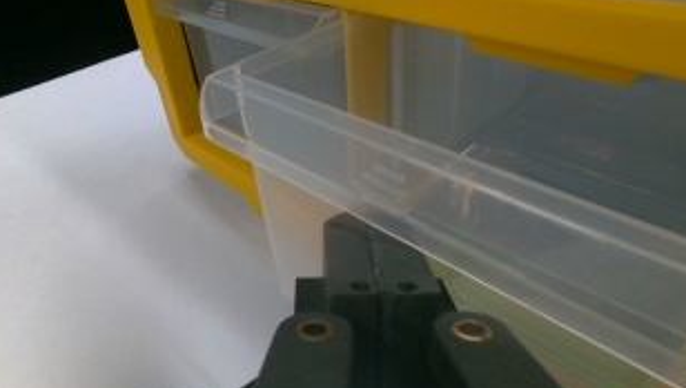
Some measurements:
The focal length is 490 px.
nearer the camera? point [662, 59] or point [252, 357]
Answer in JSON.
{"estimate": "point [662, 59]"}
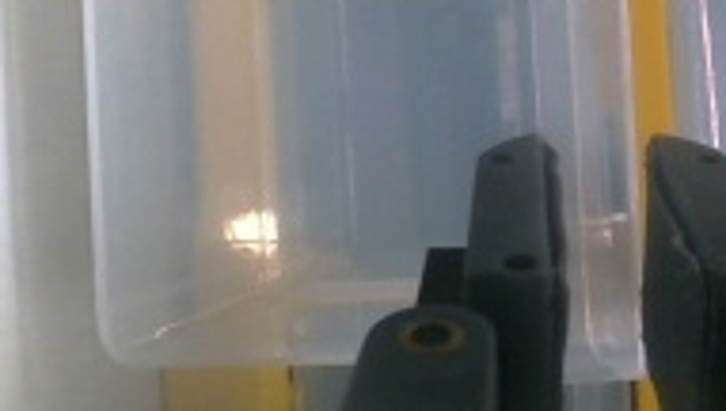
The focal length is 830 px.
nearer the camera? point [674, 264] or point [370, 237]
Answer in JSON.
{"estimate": "point [674, 264]"}
